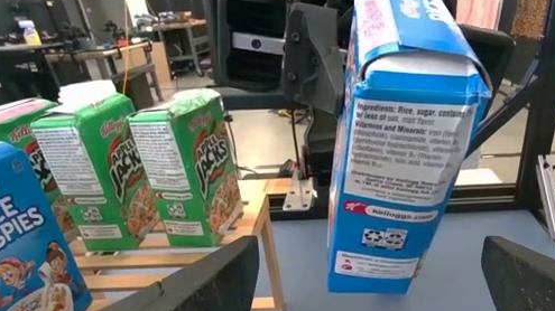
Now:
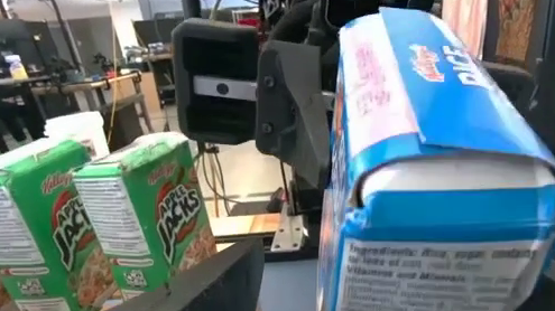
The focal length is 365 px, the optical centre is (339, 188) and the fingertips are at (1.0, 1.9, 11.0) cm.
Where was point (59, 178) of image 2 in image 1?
[113, 125]
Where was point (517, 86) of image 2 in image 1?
[494, 47]
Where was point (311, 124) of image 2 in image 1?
[330, 67]
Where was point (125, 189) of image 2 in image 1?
[171, 132]
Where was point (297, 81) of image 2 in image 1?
[319, 36]
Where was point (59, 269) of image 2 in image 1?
[114, 200]
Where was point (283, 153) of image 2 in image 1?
[304, 98]
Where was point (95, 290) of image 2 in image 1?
[140, 222]
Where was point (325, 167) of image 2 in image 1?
[340, 96]
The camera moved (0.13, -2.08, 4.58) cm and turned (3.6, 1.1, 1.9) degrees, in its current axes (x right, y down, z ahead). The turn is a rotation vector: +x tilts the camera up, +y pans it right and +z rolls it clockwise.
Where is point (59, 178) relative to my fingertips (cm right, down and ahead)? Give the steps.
Same point in image 1: (113, 125)
Lens distortion: small
Corrected for the turn = (113, 125) rotated by (-3.6, -1.1, -1.9) degrees = (104, 155)
Parallax in x = 104 - 59 = 45 px
Pixels from centre = 104 - 339 = -235 px
Depth = (focal length · move right - pixels from centre · move ahead) / parallax = (365 · 0.13 - (-235) · 4.58) / 45 = (47.45 - (-1076.3)) / 45 = 1123.75 / 45 = 25.0 cm
Right of the camera ≈ -19.4 cm
Down from the camera ≈ -0.7 cm
From the fingertips = (right, down, depth) - fingertips = (-19.4, -0.7, 25.0) - (1.0, 1.9, 11.0) = (-20.4, -2.6, 14.0) cm
Between the fingers? no
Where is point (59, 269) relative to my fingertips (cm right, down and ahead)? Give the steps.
Same point in image 1: (114, 200)
Lens distortion: small
Corrected for the turn = (114, 200) rotated by (-3.6, -1.1, -1.9) degrees = (104, 231)
Parallax in x = 104 - 59 = 45 px
Pixels from centre = 104 - 339 = -235 px
Depth = (focal length · move right - pixels from centre · move ahead) / parallax = (365 · 0.13 - (-235) · 4.58) / 45 = (47.45 - (-1076.3)) / 45 = 1123.75 / 45 = 25.0 cm
Right of the camera ≈ -19.4 cm
Down from the camera ≈ 5.7 cm
From the fingertips = (right, down, depth) - fingertips = (-19.4, 5.7, 25.0) - (1.0, 1.9, 11.0) = (-20.4, 3.8, 14.0) cm
Between the fingers? no
